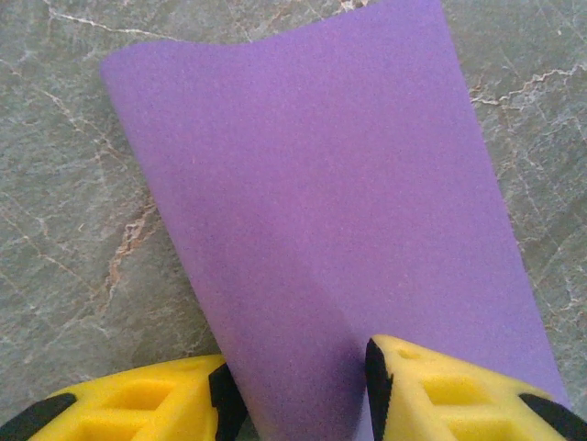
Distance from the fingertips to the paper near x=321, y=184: four centimetres.
